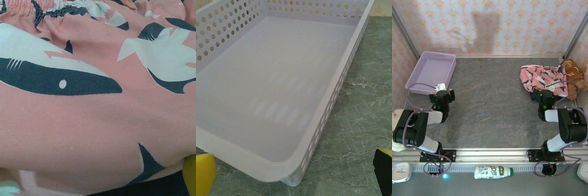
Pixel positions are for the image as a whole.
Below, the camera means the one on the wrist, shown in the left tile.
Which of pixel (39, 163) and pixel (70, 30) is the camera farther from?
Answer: pixel (70, 30)
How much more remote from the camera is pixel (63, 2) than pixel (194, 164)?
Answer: 10.4 cm
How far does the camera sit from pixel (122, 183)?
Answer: 8.2 cm
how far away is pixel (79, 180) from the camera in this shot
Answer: 8.1 cm
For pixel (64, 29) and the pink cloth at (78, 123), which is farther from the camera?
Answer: pixel (64, 29)
